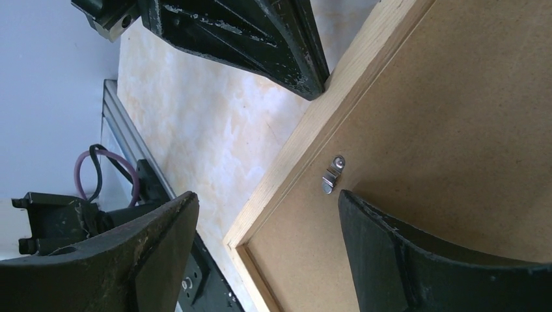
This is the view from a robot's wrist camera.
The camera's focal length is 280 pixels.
| the small metal clip at (334, 170) distance along gripper axis | 0.014 metres |
| fingertip distance (the brown backing board at (441, 139)) | 0.084 metres |
| left or right the small metal clip at (334, 170) | Right |
